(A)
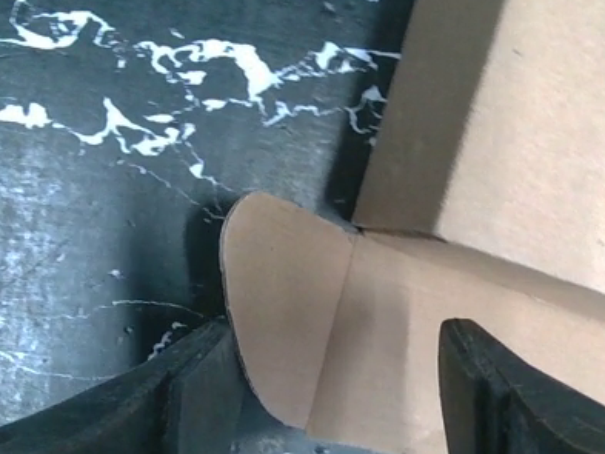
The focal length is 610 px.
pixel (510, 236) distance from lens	119 mm
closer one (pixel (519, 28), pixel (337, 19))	pixel (519, 28)
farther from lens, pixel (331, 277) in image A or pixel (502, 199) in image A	pixel (331, 277) in image A
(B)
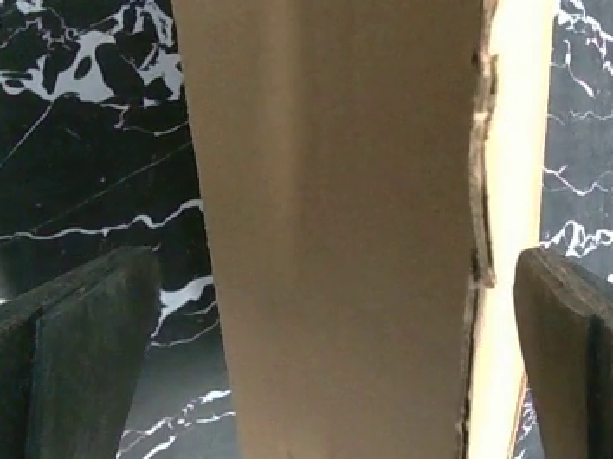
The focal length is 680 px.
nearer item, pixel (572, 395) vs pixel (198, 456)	pixel (572, 395)
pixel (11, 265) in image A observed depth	160 mm
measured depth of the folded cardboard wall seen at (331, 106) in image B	115 mm
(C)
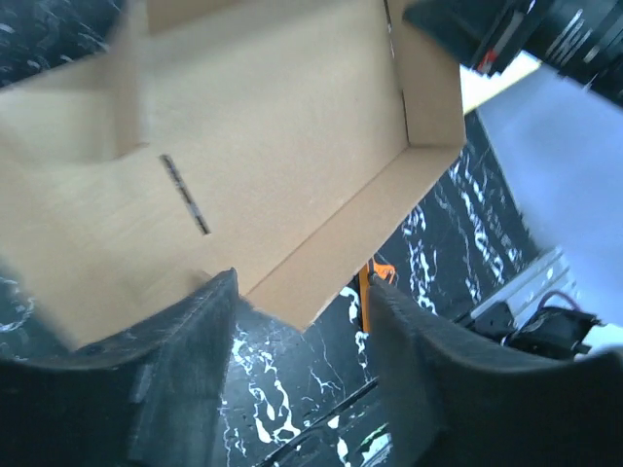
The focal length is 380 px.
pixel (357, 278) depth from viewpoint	446 mm
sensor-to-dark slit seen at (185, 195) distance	244 mm
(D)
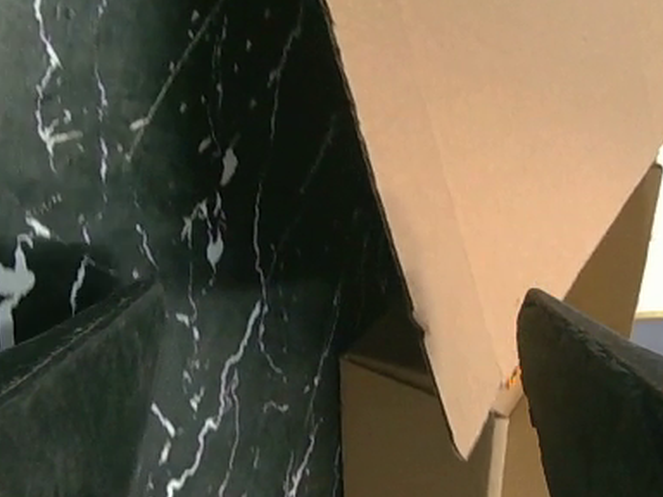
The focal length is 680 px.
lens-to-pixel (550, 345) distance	125 mm
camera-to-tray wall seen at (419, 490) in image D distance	248 mm
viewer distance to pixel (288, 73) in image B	118 mm
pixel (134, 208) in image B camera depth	287 mm
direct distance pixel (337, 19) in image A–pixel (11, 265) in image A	108 mm
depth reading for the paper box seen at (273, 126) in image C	284 mm
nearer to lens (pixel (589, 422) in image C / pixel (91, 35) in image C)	pixel (589, 422) in image C
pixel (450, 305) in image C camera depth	512 mm
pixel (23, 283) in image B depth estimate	268 mm
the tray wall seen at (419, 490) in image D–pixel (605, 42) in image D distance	225 mm
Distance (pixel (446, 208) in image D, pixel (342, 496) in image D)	146 mm
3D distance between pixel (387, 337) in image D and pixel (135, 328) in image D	135 mm
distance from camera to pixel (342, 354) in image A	173 mm
